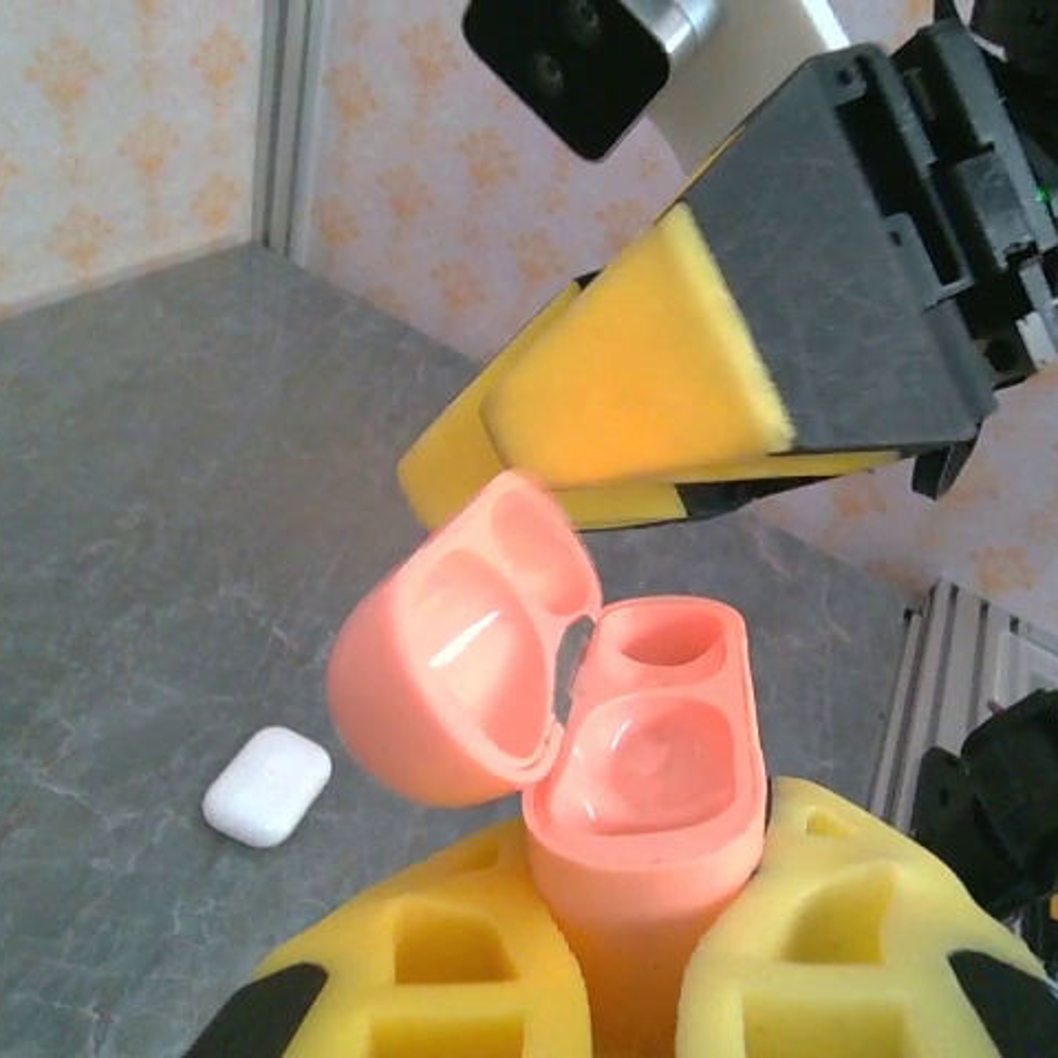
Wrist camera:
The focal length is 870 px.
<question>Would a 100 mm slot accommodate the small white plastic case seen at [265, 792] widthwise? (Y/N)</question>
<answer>Y</answer>
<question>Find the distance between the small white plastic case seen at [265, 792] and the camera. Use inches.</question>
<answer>16.4 in, roughly.</answer>
